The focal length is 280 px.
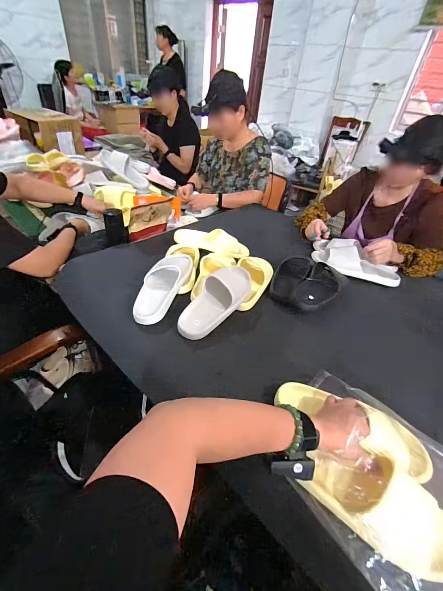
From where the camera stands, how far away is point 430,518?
0.388 metres

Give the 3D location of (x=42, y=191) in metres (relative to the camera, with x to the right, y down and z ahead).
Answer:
(-0.754, -0.440, 1.174)

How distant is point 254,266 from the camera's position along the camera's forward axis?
2.684ft

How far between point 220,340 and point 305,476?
1.067 feet

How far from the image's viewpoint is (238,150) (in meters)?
1.443

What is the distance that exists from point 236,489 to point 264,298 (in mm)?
451

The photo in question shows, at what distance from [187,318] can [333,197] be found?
0.986 metres

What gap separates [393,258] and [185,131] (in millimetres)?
1667

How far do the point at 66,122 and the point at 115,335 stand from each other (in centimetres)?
181.4

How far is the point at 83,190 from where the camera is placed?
1.330m

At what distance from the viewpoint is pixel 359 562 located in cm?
34.8

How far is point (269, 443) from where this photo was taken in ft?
1.135

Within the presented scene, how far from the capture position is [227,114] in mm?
1317

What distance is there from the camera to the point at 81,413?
0.672 metres

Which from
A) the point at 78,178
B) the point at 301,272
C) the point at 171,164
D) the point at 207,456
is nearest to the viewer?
the point at 207,456

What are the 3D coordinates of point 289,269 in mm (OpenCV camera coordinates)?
(209, -81, 847)

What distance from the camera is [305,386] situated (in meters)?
0.540

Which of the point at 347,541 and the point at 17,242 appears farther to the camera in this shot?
the point at 17,242

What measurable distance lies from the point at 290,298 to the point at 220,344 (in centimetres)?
24.7

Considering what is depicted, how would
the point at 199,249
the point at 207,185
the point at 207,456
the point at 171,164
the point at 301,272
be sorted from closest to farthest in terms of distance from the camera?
the point at 207,456 < the point at 301,272 < the point at 199,249 < the point at 207,185 < the point at 171,164

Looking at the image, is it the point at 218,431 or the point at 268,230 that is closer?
the point at 218,431

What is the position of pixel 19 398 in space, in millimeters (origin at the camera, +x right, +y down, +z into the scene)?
(-556, 284, 760)

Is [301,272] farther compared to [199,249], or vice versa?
[199,249]
